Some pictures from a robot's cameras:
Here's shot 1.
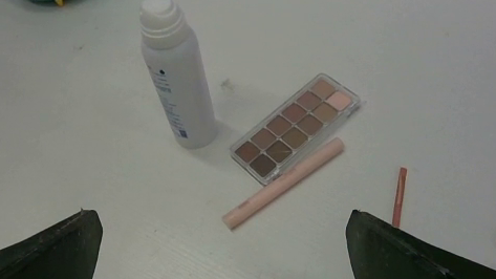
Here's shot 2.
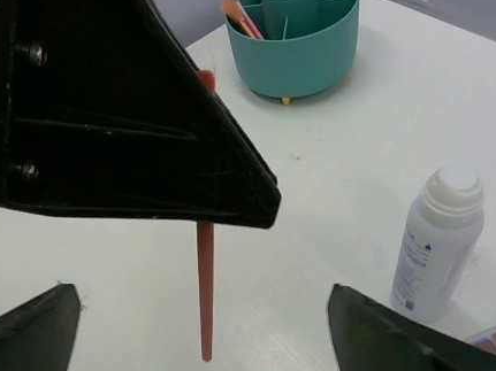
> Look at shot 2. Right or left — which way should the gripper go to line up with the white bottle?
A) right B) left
A)
